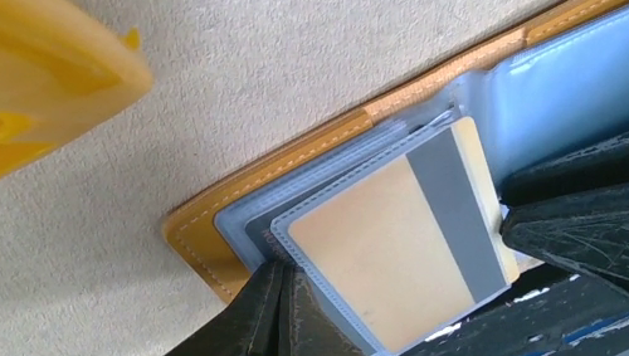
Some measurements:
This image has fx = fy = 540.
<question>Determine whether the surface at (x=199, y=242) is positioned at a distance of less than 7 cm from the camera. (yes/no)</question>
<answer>No.</answer>
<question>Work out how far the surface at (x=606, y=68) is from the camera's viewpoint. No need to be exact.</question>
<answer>Around 15 cm.</answer>
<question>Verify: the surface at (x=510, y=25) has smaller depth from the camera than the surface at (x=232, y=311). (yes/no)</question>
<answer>No.</answer>
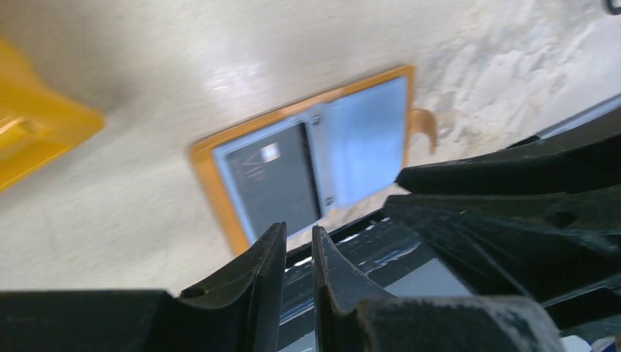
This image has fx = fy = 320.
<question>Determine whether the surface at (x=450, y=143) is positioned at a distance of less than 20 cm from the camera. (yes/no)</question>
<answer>No.</answer>
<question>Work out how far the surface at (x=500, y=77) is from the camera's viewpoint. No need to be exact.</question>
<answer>Around 29 cm.</answer>
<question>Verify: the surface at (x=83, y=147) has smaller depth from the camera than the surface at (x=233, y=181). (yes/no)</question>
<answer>Yes.</answer>
